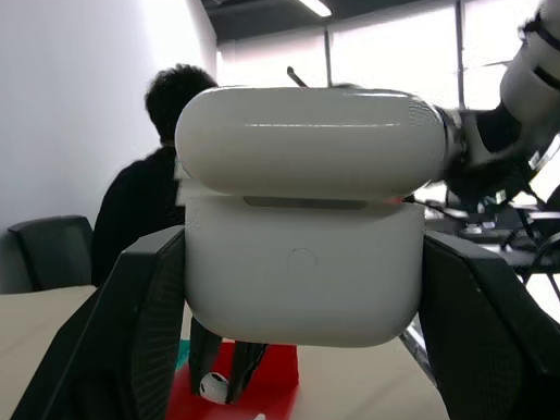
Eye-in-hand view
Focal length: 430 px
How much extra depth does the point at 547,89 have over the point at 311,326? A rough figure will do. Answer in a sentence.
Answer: It's 23 centimetres deeper.
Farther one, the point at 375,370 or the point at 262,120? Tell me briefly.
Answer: The point at 375,370.
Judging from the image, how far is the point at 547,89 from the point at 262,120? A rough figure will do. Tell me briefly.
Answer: Around 31 centimetres.
